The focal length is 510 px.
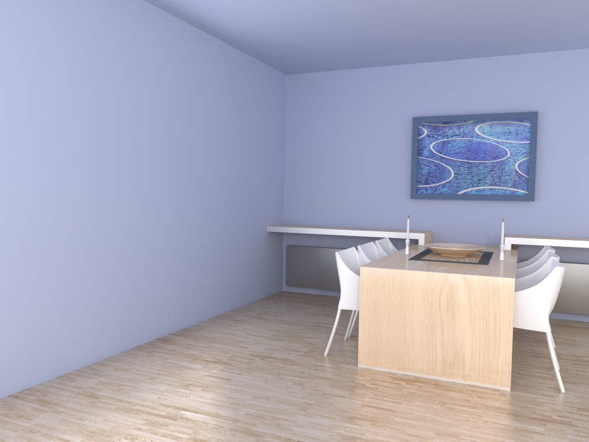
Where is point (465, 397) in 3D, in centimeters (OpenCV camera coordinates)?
(104, 108, 310)

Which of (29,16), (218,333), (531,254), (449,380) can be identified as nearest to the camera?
(29,16)

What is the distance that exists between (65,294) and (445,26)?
3717mm

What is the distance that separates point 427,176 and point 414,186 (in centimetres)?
17

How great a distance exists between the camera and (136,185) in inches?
155

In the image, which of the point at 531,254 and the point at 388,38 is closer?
the point at 388,38

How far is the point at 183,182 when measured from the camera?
4500mm

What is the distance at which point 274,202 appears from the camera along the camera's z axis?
20.2ft

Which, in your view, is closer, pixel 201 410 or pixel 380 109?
pixel 201 410

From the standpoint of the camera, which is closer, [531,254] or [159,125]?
[159,125]

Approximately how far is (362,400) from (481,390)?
801 millimetres

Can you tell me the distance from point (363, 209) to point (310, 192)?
707 mm

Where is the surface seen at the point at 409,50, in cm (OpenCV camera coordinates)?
(117, -173, 519)

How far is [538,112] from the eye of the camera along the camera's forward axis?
17.0ft

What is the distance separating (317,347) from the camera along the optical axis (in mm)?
4084

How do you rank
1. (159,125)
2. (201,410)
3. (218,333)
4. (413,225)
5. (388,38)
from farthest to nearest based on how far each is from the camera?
(413,225) → (388,38) → (218,333) → (159,125) → (201,410)

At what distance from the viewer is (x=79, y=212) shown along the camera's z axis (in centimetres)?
345

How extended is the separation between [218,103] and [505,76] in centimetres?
298

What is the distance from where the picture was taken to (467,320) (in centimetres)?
332

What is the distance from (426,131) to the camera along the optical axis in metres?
5.59

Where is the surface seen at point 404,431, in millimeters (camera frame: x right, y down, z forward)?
(567, 1092, 2642)

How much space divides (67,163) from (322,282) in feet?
11.6

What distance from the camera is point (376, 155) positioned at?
5.90 m
